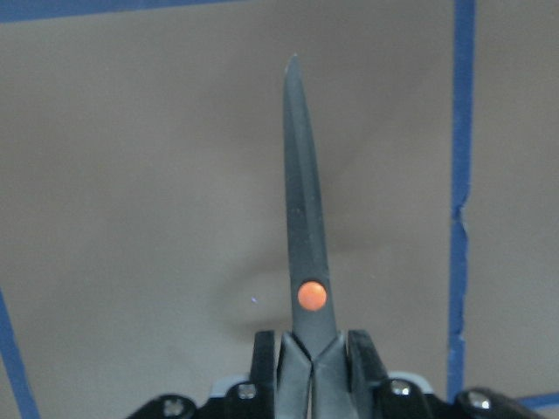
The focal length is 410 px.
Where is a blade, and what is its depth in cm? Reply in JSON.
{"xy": [313, 326], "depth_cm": 14.7}
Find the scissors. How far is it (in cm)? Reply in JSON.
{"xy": [328, 375], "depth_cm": 14.5}
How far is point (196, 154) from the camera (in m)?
0.227
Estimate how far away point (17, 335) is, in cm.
24.6
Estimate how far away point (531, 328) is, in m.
0.269
